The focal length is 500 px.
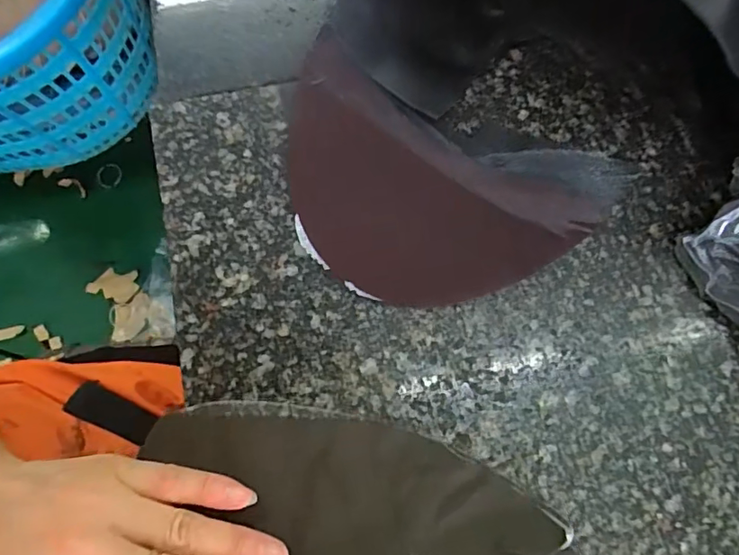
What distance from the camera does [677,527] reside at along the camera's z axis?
23.7 cm

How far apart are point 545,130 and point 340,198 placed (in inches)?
4.63

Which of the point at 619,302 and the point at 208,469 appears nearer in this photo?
the point at 208,469

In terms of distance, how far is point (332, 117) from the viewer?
274mm

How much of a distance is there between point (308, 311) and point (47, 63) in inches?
20.81

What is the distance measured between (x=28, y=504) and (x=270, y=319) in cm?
12.4

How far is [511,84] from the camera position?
280 mm

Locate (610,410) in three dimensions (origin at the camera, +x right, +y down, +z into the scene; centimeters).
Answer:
(11.9, 6.5, 24.8)

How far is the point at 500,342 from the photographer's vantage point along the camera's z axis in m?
0.25

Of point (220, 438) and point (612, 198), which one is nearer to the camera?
point (220, 438)

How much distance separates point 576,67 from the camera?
0.28 metres

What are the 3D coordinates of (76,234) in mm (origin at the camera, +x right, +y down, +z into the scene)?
(-663, -97, 1143)

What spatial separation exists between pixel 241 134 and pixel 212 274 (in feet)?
0.26

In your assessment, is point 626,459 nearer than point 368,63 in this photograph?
Yes

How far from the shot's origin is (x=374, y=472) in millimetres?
234

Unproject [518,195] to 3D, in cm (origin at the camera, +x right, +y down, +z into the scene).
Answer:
(7.9, -4.3, 26.6)

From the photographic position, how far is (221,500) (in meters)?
0.23

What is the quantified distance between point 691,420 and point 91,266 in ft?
3.65

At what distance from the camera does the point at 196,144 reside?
27.4cm

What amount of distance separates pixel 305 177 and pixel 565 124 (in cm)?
14.5

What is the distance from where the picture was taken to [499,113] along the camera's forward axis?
278 mm
